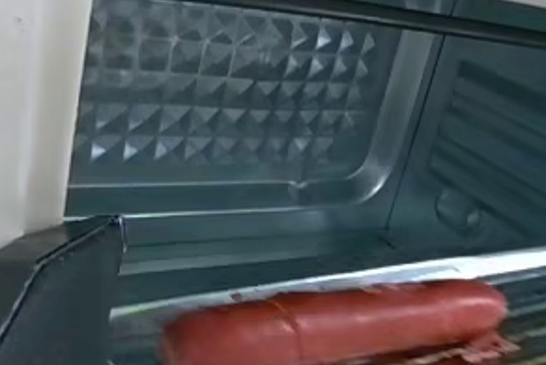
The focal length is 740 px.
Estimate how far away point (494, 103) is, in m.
0.382
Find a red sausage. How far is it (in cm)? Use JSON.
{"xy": [215, 347], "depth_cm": 19.7}
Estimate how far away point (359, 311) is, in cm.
21.9
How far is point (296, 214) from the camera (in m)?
0.395
